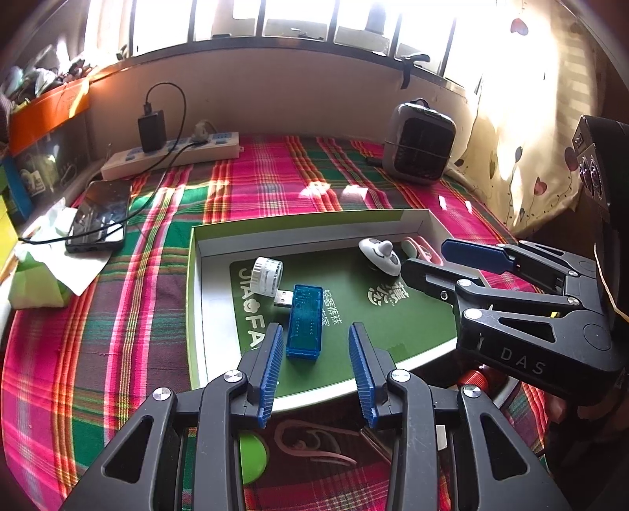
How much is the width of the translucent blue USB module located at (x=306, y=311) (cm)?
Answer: 2.2 cm
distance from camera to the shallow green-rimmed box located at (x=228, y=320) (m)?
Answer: 0.165 m
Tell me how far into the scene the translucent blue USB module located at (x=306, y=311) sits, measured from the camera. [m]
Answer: 0.163 m
